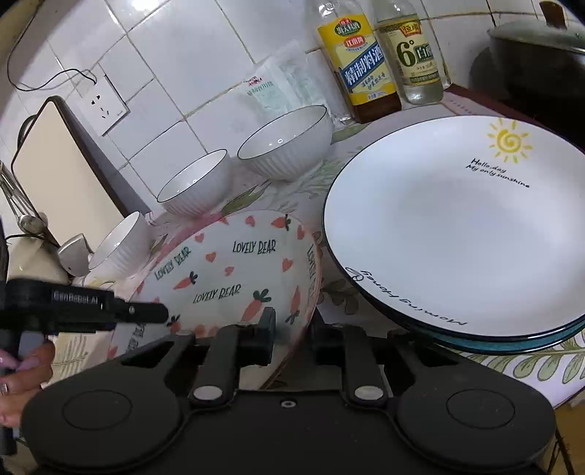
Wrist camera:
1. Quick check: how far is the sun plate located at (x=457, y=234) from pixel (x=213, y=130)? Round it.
16 in
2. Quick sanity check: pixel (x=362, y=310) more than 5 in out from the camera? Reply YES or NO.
YES
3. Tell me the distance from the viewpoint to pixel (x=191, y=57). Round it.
13 in
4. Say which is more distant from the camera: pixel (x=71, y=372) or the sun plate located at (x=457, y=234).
pixel (x=71, y=372)
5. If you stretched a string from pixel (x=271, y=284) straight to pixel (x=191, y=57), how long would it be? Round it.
16 in
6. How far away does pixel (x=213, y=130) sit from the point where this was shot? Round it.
17 in
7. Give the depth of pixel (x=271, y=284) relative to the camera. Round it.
7 in
